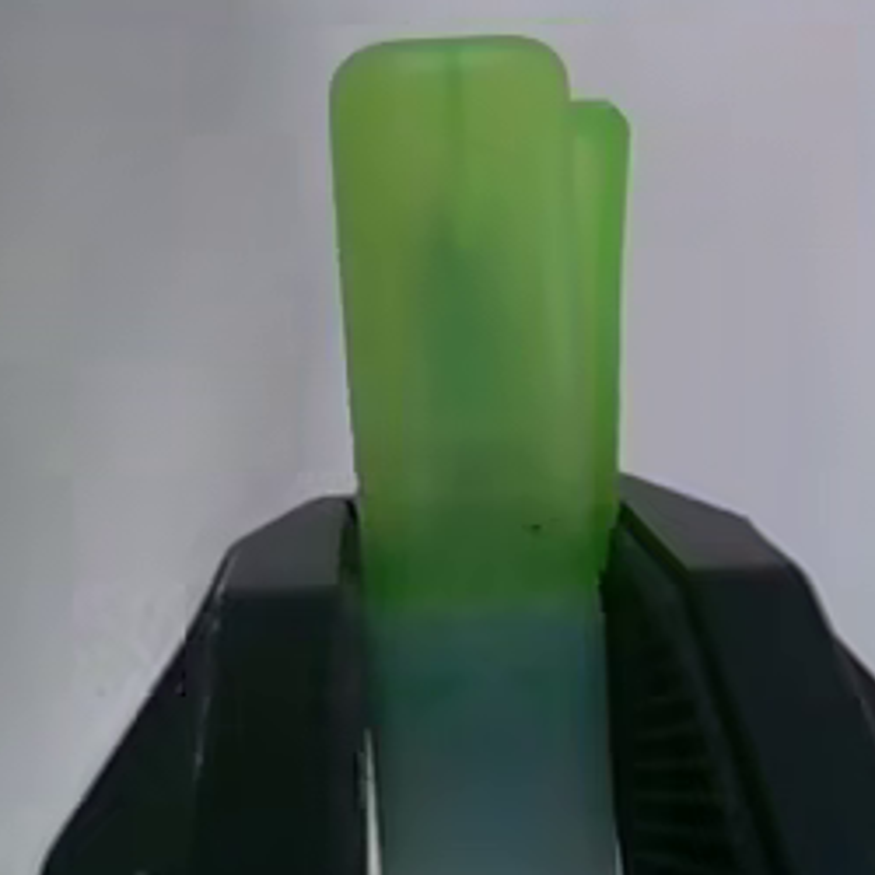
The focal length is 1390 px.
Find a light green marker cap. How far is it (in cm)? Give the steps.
Pixel: (474, 180)
Edges: (479, 40), (479, 600)
Size in the image = 600 − 40 = 560 px
True size ≈ 3.4 cm
Depth = focal length × true size / size in the image = 1390 × 3.4 / 560 = 8.4 cm
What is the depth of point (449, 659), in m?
0.086
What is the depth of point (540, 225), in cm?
8.3
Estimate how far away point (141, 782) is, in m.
0.068
